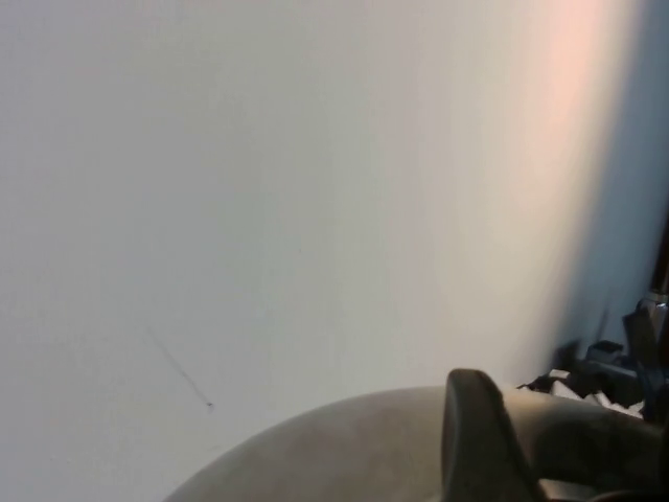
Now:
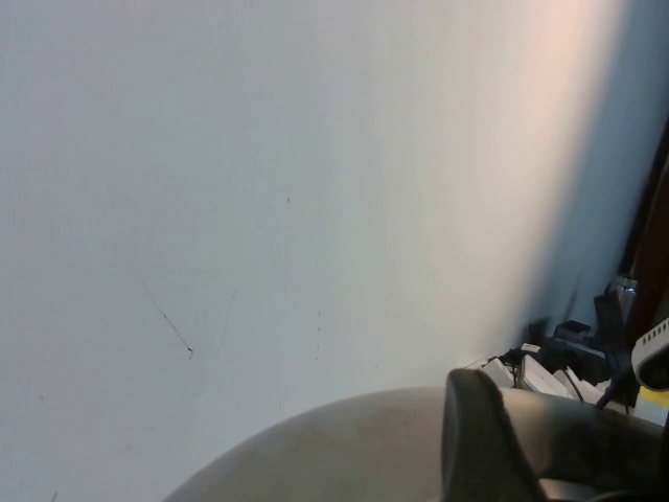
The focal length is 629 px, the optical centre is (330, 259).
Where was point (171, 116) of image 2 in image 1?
[177, 182]
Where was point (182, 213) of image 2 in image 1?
[193, 272]
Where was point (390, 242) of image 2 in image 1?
[404, 279]
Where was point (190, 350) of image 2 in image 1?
[209, 403]
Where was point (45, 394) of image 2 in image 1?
[68, 457]
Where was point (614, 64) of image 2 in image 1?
[624, 83]
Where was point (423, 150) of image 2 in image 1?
[432, 187]
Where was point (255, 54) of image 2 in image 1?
[255, 116]
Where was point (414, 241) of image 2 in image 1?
[429, 276]
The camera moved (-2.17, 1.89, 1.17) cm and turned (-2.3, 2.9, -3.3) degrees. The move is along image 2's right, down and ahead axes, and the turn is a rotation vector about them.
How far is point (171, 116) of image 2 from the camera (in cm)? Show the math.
Match in image 1: (177, 182)
Lens distortion: small
With the camera's turn undone = (177, 182) rotated by (2.3, -2.9, 3.3) degrees = (147, 145)
Disparity in y = 145 - 116 = 29 px
Pixels from centre = 145 - 259 = -114 px
Depth = (focal length * move down - pixels from centre * move ahead) / disparity = (629 * 1.89 - (-114) * 1.17) / 29 = (1188.81 - (-133.38)) / 29 = 1322.19 / 29 = 45.6 cm
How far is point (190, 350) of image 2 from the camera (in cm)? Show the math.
Match in image 1: (209, 403)
Lens distortion: small
With the camera's turn undone = (209, 403) rotated by (2.3, -2.9, 3.3) degrees = (169, 370)
Disparity in x = 169 - 190 = -21 px
Pixels from centre = 169 - 330 = -161 px
Depth = (focal length * move right - pixels from centre * move ahead) / disparity = (629 * (-2.17) - (-161) * 1.17) / (-21) = (-1364.93 - (-188.37)) / (-21) = -1176.56 / (-21) = 56.0 cm
